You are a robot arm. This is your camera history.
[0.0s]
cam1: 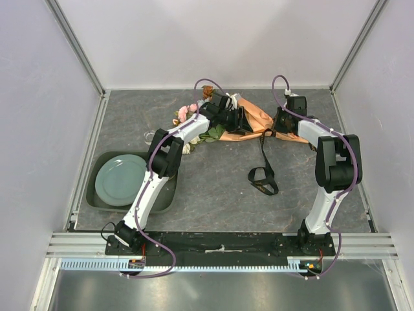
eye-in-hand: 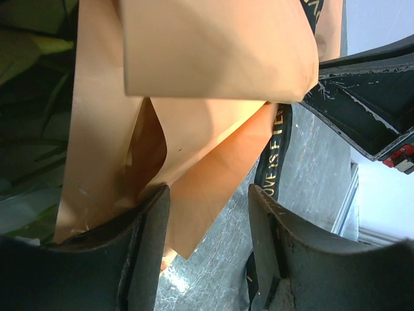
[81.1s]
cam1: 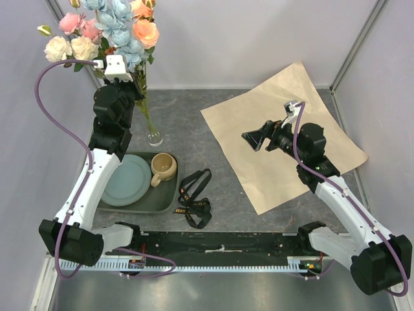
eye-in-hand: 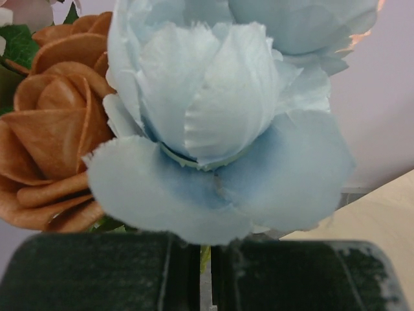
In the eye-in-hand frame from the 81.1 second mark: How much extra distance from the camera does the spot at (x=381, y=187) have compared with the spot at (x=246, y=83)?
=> 591 mm.
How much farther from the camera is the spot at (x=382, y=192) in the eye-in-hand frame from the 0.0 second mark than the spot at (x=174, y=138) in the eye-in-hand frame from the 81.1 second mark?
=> 606 mm.
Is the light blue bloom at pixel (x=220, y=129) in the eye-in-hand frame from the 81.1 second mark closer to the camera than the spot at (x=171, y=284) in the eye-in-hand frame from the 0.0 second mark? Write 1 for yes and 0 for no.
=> 1
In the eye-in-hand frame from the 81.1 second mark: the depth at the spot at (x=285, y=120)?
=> 73 mm.
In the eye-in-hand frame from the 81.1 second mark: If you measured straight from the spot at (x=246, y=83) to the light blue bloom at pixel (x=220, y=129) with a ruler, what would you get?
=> 13 mm.
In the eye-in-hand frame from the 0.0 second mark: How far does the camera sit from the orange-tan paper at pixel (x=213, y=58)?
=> 89 mm.
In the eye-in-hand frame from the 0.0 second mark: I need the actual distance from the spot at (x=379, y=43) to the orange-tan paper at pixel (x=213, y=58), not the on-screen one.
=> 487 mm.
